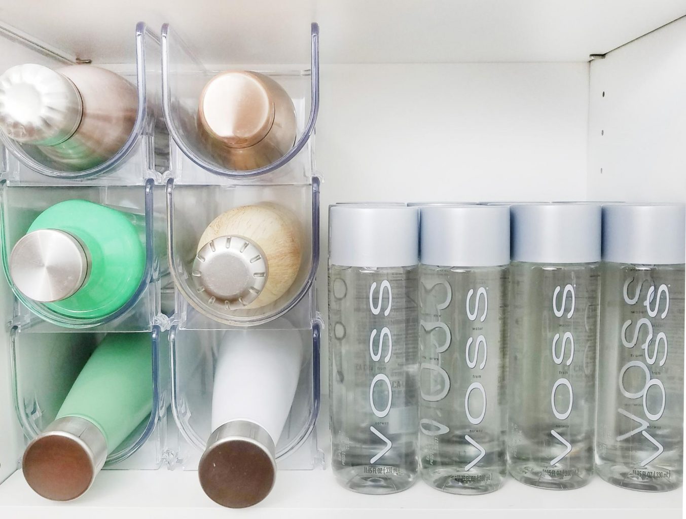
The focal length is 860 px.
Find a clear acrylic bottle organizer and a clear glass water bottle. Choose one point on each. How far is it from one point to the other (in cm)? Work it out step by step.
Clear acrylic bottle organizer: at (186, 105), depth ≈ 55.8 cm
Clear glass water bottle: at (374, 346), depth ≈ 51.5 cm
Offset in the image plane ≈ 19.4 cm
Depth offset = 55.8 - 51.5 = 4.3 cm
Distance = √(offset in the image plane² + depth offset²) = √(19.4² + 4.3²) = 19.9 cm
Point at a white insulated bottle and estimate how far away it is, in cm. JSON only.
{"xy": [249, 413], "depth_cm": 51.8}
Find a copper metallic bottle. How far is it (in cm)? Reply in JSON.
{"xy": [246, 120], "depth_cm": 49.9}
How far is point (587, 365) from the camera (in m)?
0.524
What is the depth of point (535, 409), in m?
0.528
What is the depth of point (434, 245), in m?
0.514
